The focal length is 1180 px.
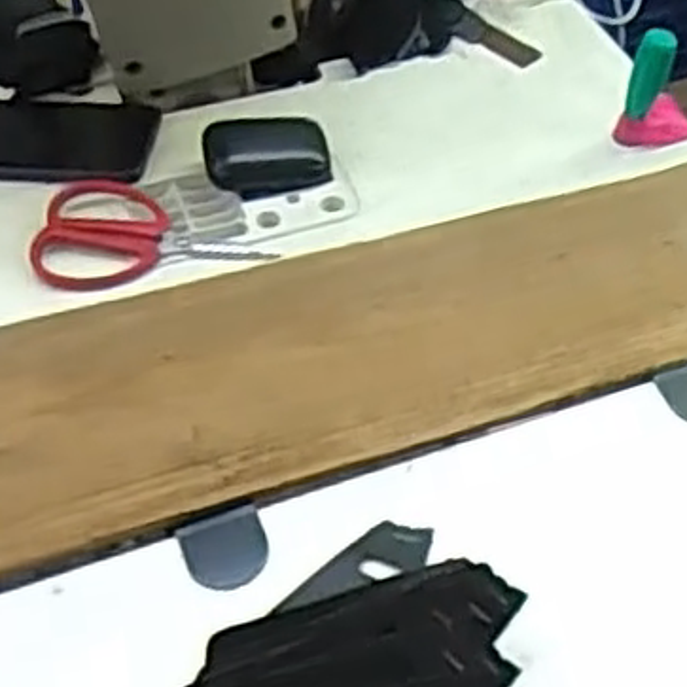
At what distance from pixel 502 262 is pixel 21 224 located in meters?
0.320

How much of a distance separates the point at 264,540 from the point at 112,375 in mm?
139

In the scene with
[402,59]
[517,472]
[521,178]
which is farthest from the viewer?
[402,59]

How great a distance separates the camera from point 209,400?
0.692 m

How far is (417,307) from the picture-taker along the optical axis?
2.464 ft

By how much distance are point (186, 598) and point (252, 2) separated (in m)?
0.453

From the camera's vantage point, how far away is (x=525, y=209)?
2.683ft

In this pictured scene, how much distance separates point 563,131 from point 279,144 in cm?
21.9

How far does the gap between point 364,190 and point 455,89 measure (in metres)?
0.152

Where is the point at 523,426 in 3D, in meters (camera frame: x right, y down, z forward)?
(0.105, 0.048, 0.688)

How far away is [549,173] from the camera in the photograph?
2.779 ft

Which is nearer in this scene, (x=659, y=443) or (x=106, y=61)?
(x=659, y=443)

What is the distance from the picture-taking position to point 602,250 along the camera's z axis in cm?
78.6

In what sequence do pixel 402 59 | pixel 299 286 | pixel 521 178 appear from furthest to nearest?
pixel 402 59
pixel 521 178
pixel 299 286

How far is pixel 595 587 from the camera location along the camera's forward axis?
62.3cm

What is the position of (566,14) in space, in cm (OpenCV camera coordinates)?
(19.8, -29.4, 101.6)

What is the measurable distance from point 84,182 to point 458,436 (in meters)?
0.335

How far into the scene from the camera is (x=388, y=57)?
0.954m

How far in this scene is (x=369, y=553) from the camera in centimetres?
63.4

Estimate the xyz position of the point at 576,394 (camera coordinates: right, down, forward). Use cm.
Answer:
(13.9, 3.1, 70.3)

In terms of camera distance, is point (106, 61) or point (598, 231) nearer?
point (598, 231)

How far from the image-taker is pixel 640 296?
2.462 feet

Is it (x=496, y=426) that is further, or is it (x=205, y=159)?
(x=205, y=159)
